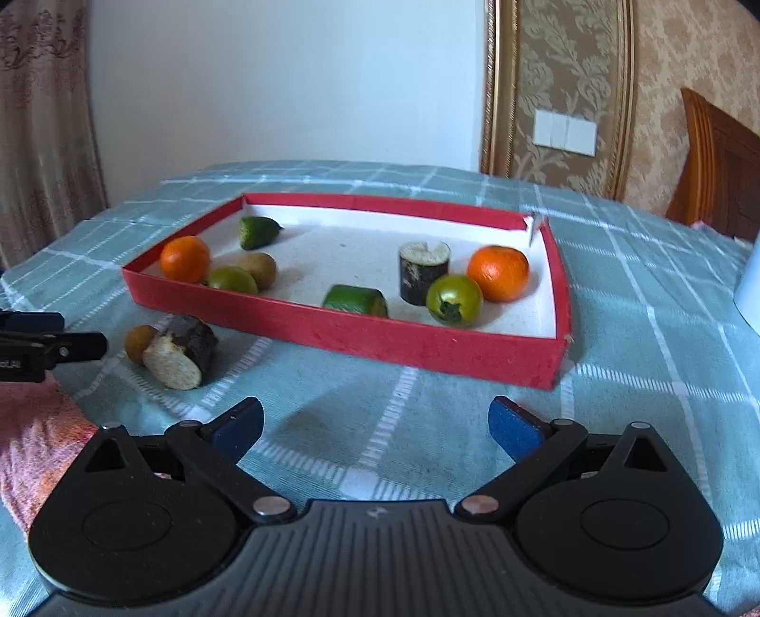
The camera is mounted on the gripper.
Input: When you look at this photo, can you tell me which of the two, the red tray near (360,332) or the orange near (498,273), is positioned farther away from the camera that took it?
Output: orange
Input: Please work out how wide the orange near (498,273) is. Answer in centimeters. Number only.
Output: 4.4
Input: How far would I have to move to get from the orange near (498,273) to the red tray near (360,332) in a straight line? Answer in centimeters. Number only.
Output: 10.6
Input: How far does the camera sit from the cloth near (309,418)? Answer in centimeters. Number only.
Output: 16.4
